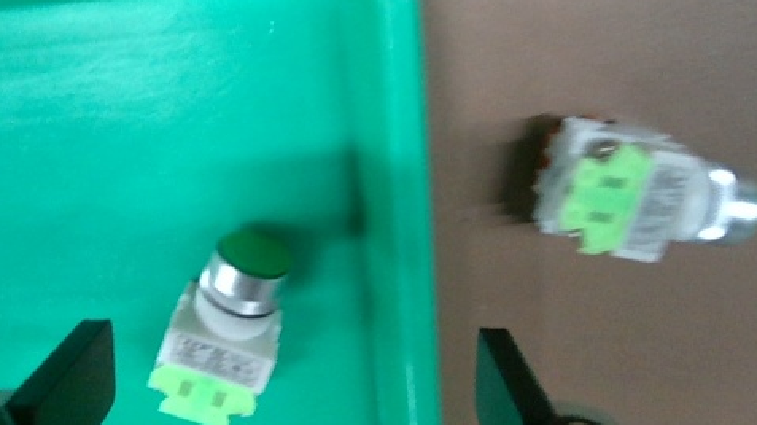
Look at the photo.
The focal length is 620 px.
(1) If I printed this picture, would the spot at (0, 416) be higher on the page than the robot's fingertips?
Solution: No.
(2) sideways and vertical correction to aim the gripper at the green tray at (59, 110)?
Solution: Correction is 3.2 inches left and 2.5 inches up.
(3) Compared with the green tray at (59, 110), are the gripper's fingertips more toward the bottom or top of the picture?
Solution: The gripper's fingertips are closer to the bottom edge than the green tray at (59, 110).
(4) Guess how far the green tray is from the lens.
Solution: Maybe 8.1 inches.
